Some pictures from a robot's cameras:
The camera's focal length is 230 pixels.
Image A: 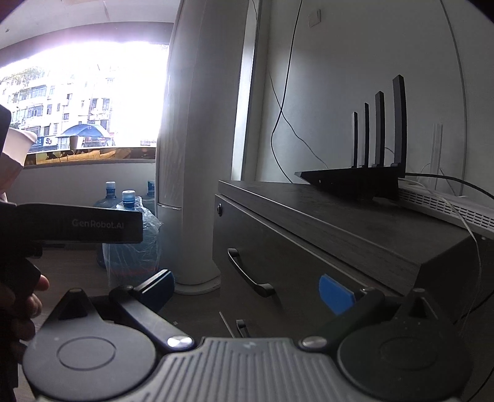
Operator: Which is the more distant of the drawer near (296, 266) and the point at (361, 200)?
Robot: the point at (361, 200)
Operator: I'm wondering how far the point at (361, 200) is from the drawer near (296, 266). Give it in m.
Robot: approx. 0.196 meters
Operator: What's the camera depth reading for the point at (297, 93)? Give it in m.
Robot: approx. 0.914 meters
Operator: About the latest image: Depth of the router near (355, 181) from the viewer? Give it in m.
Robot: approx. 0.315 meters
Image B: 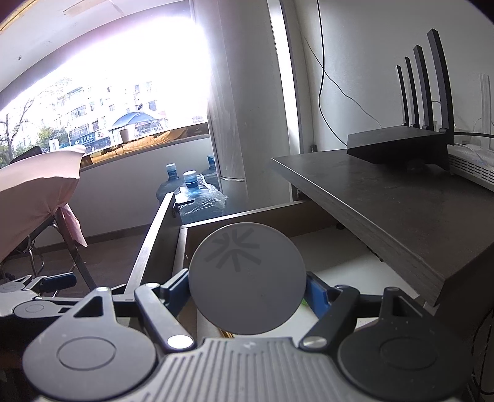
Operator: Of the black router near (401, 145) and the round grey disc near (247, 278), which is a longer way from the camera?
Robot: the black router
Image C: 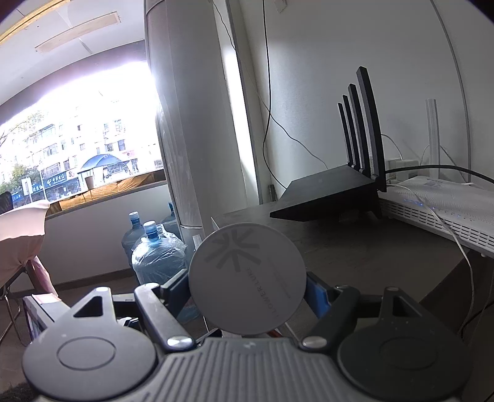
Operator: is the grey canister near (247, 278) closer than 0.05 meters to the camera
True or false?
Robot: false
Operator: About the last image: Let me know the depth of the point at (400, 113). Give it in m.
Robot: approx. 0.418 meters
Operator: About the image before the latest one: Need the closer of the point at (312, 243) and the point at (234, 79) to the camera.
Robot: the point at (312, 243)
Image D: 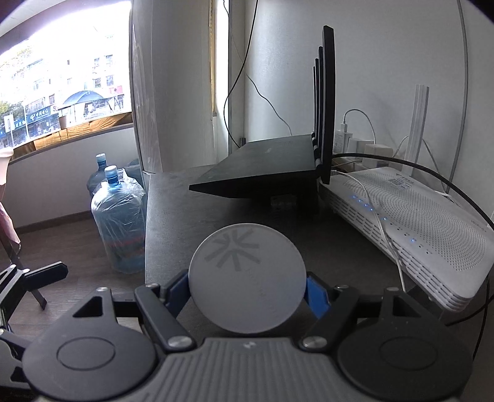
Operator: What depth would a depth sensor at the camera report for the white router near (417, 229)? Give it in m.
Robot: approx. 0.186 meters
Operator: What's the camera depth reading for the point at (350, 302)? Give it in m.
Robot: approx. 0.078 meters
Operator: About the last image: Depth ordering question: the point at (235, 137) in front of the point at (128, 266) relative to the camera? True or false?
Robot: false
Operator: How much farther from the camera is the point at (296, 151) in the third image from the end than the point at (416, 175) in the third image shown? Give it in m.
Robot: 0.901 meters
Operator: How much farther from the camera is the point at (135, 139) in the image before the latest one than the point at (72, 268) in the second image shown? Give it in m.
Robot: 1.347 meters
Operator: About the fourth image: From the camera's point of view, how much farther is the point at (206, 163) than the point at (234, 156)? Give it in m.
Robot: approx. 0.647 meters
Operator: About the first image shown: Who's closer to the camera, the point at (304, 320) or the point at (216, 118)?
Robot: the point at (304, 320)
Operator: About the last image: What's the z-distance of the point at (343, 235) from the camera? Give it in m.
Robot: approx. 0.237 meters
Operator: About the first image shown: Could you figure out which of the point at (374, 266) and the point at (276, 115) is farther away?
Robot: the point at (276, 115)
